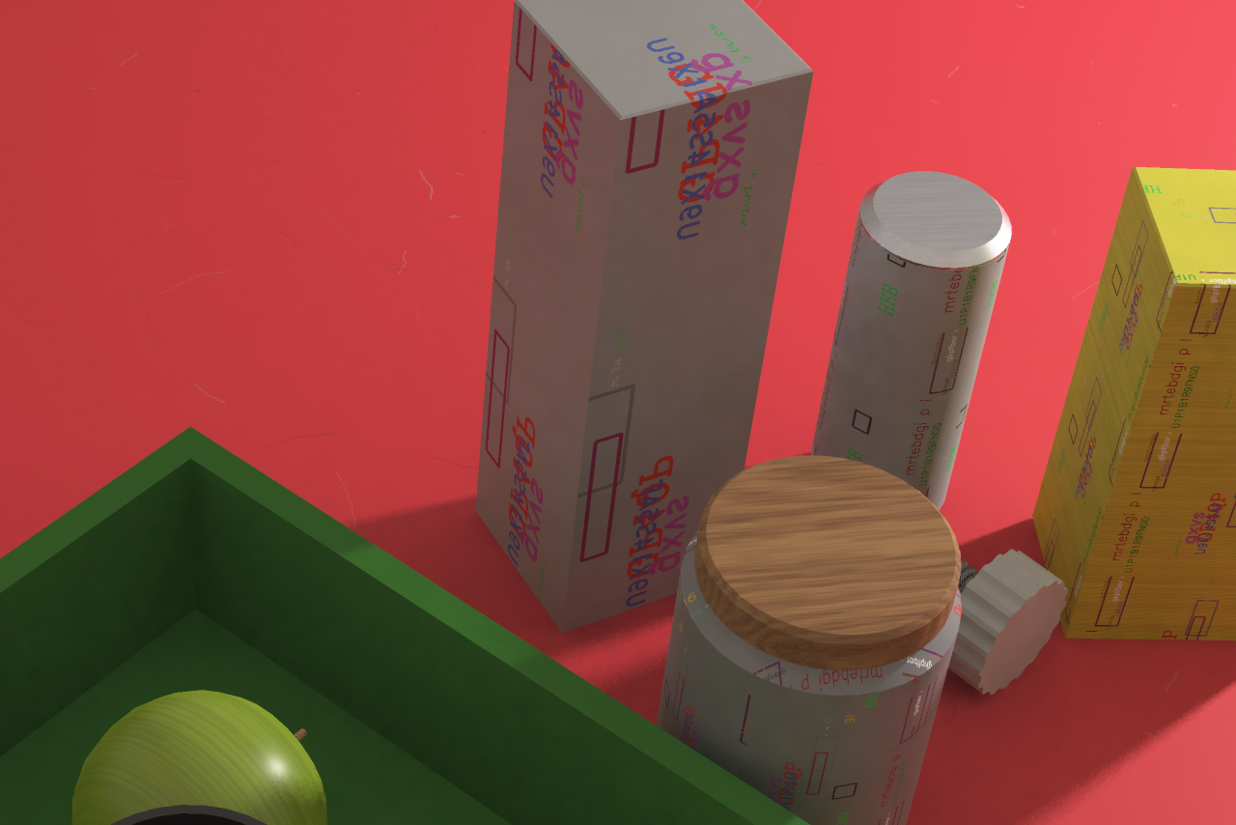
**Question:** Tell me how far into the scene the jar located at (815, 637) sits, measured from the camera. Tell me briefly.
**Answer:** Estimated at 71.1cm.

**Question:** Check: pixel (676, 571) nearer than 210cm to camera?
**Answer:** Yes.

**Question:** Please report the distance between the lens and the can located at (912, 327). Tell me briefly.
**Answer:** About 85.9cm from the camera.

**Question:** What distance separates the box located at (631, 285) from the camera? Tell me briefly.
**Answer:** The depth is 77.7cm.

**Question:** Estimate depth: pixel (1221, 563). Tell me briefly.
**Answer:** Looks like 87.6cm.

**Question:** What is the depth value of pixel (856, 713)? Tell me briefly.
**Answer:** 72.7cm, roughly.

**Question:** Which is closer to the camera if you compare pixel (871, 382) and pixel (666, 107)? Tell me briefly.
**Answer:** Pixel (666, 107) is nearer.

**Question:** Are the camera and pixel (583, 558) separated by more than 170cm?
**Answer:** No.

